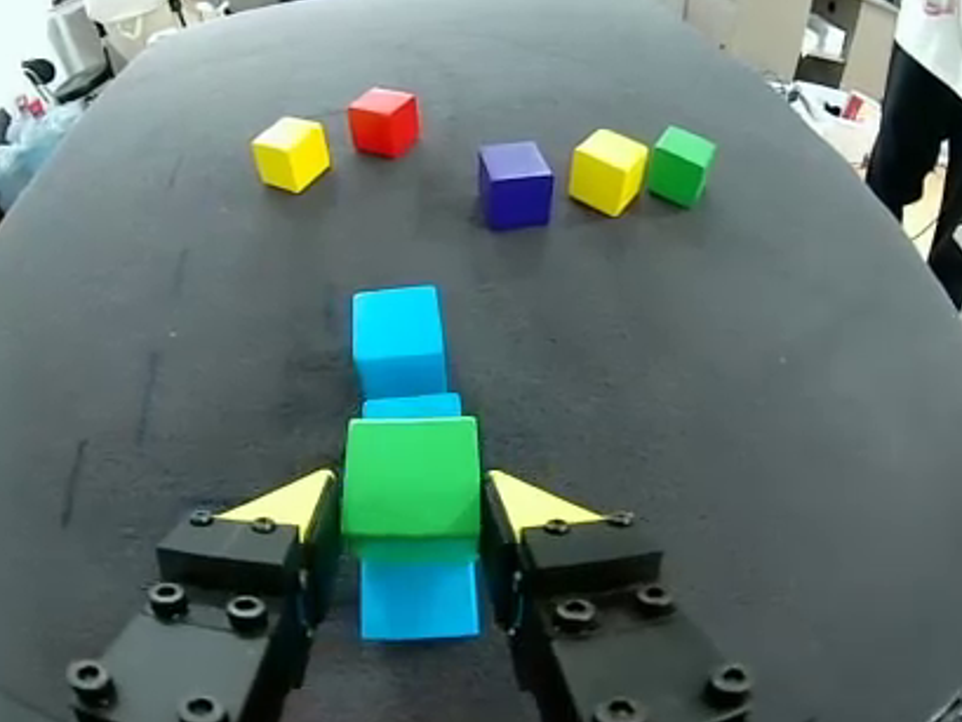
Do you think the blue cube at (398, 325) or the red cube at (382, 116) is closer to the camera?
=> the blue cube
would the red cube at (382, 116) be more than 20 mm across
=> yes
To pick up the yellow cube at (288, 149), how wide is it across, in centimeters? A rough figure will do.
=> 4 cm
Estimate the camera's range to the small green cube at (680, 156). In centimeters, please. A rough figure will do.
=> 23 cm
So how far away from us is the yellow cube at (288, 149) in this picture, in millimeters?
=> 258 mm
